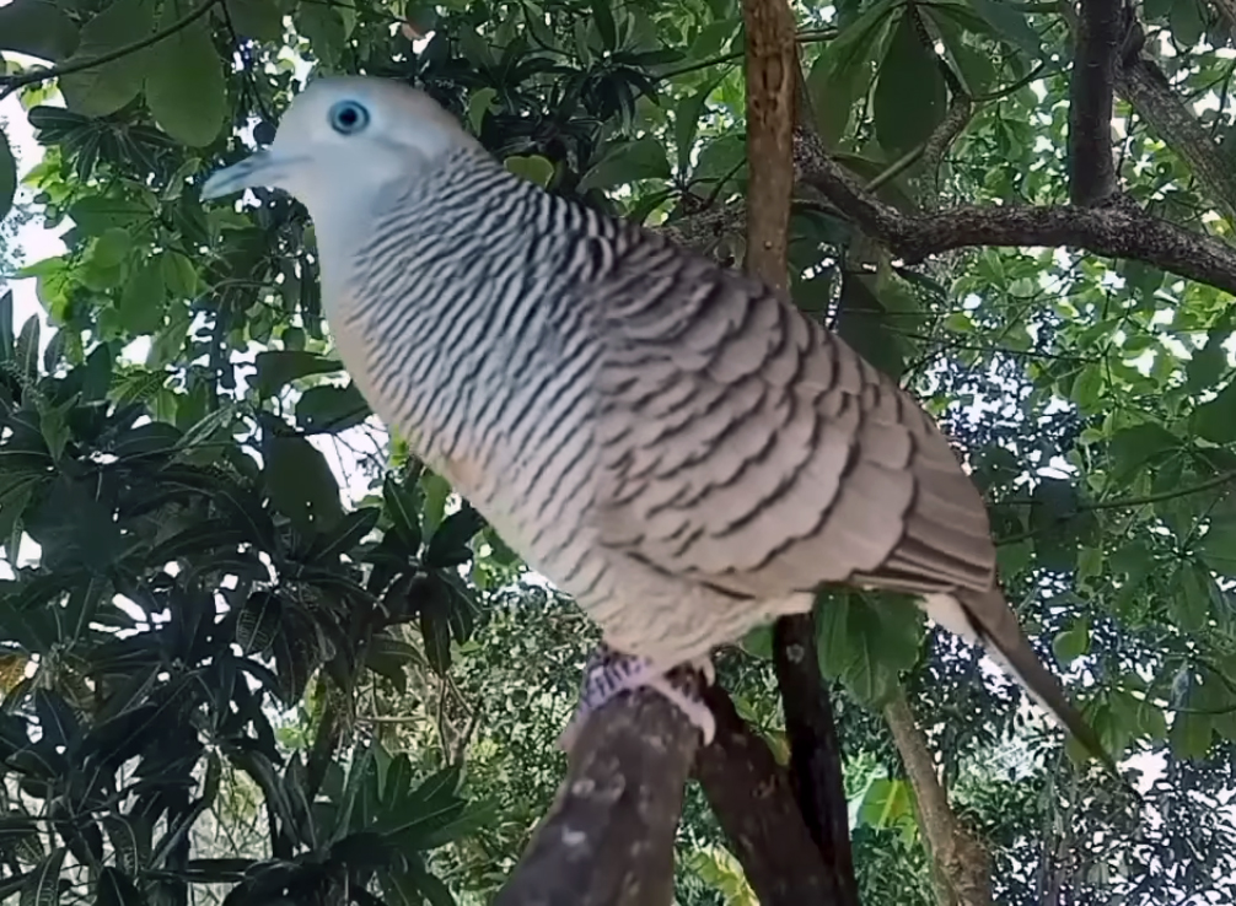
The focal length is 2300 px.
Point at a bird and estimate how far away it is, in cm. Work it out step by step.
Location: (627, 403)
Endpoints: (262, 150), (1108, 760)
Size in pixels = √((1108 - 262)² + (760 - 150)²) = 1043 px
True size ≈ 16.5 cm
Distance = focal length × true size / size in pixels = 2300 × 16.5 / 1043 = 36.4 cm
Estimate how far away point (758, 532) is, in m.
0.36
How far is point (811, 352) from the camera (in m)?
0.38
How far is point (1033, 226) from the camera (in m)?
0.51
